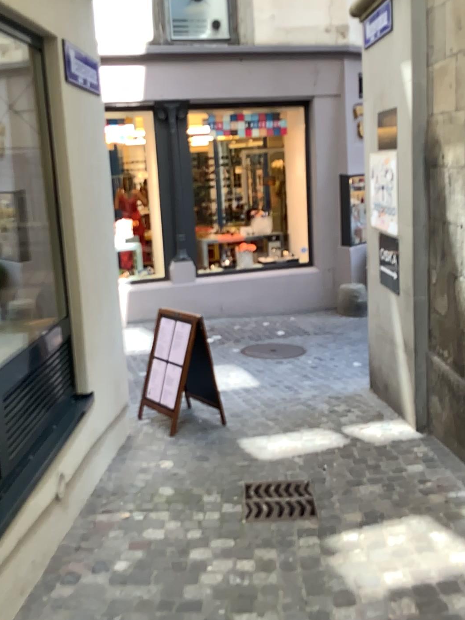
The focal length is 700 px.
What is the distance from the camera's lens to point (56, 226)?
3.67m

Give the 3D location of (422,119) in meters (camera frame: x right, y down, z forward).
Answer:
(1.17, -1.17, 4.25)

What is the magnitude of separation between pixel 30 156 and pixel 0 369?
1362mm

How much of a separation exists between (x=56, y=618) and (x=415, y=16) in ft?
12.3

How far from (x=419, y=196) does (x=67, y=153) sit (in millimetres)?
2193

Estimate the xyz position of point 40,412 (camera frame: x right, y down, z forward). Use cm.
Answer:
(-88, 47, 325)

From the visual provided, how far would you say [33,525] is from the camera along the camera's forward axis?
9.68 feet

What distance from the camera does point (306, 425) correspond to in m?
5.02

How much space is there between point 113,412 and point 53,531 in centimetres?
144

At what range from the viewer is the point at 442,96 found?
12.8 feet

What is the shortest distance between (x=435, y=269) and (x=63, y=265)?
218 centimetres

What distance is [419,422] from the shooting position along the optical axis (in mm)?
4666

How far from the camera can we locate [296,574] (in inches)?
116

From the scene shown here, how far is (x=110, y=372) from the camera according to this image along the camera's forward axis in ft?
14.9

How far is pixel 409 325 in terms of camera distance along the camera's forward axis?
15.3 feet

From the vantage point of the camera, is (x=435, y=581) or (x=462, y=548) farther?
(x=462, y=548)

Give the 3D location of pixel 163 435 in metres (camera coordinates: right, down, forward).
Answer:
(-0.48, 0.87, 4.90)

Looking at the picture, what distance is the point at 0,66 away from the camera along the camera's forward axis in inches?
141

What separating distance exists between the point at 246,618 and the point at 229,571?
1.18 feet
